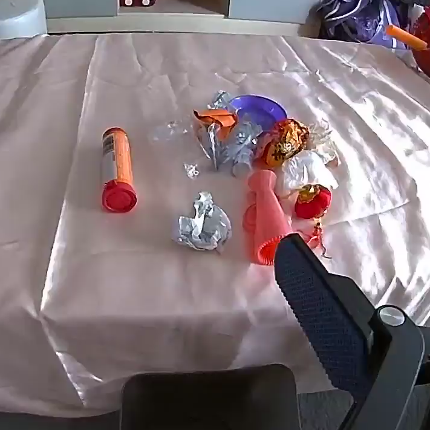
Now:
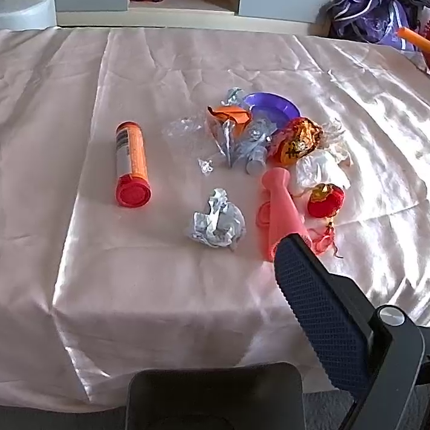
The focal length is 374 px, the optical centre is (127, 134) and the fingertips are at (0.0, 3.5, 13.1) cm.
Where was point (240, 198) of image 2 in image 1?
[226, 201]
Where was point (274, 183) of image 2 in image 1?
[261, 185]
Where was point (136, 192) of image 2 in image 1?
[121, 197]
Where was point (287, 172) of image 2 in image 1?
[273, 174]
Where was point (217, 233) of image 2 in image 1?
[203, 236]
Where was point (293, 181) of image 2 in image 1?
[279, 182]
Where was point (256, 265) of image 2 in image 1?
[242, 267]
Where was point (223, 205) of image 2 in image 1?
[208, 209]
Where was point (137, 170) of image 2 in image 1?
[122, 176]
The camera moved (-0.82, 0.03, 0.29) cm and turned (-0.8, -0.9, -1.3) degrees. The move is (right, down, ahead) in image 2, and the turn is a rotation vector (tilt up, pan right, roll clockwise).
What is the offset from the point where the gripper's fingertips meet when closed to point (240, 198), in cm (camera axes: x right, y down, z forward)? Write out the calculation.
In image 1: (226, 201)
Lens distortion: small
With the camera's turn undone = (226, 201) rotated by (0.8, 0.9, 1.3) degrees = (231, 198)
Disparity in x = 231 − 240 = -9 px, too small to triangulate
Estimated depth ≈ 33.8 cm
Right of the camera ≈ 10.7 cm
Down from the camera ≈ 6.1 cm
Offset = (right, down, depth) − fingertips = (10.7, 6.1, 33.8) − (0.0, 3.5, 13.1) = (10.7, 2.6, 20.7) cm
If I closed now, would that point be between the fingertips? no
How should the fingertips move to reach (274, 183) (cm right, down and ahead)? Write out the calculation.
In image 1: (261, 185)
Lens distortion: too large to triangulate
Estimated depth ≈ 32.6 cm
Right of the camera ≈ 13.8 cm
Down from the camera ≈ 4.6 cm
Offset = (right, down, depth) − fingertips = (13.8, 4.6, 32.6) − (0.0, 3.5, 13.1) = (13.8, 1.1, 19.5) cm
If I closed now, would that point be between the fingertips? no
